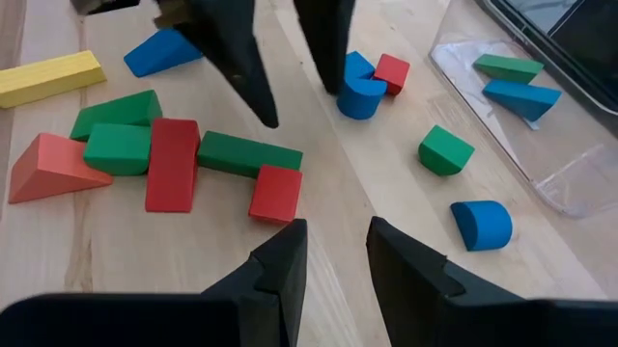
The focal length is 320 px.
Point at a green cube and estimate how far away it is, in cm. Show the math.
Position in the image: (445, 152)
Opposite edges: (423, 140), (462, 166)
Span in the image = sqrt((462 - 423)^2 + (166 - 140)^2) = 47 px
Physical span ≈ 3.7 cm
Depth = focal length * physical span / span in the image = 320 * 3.7 / 47 = 25.2 cm
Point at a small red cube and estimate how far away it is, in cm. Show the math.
Position in the image: (391, 70)
Opposite edges: (377, 69), (404, 80)
Span in the image = sqrt((404 - 377)^2 + (80 - 69)^2) = 29 px
Physical span ≈ 2.8 cm
Depth = focal length * physical span / span in the image = 320 * 2.8 / 29 = 30.9 cm
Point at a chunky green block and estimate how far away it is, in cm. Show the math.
Position in the image: (131, 110)
Opposite edges: (72, 129), (158, 105)
Span in the image = sqrt((158 - 72)^2 + (129 - 105)^2) = 89 px
Physical span ≈ 6.3 cm
Depth = focal length * physical span / span in the image = 320 * 6.3 / 89 = 22.7 cm
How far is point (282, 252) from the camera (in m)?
0.076
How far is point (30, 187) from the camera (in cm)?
19.2
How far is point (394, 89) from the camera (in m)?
0.295
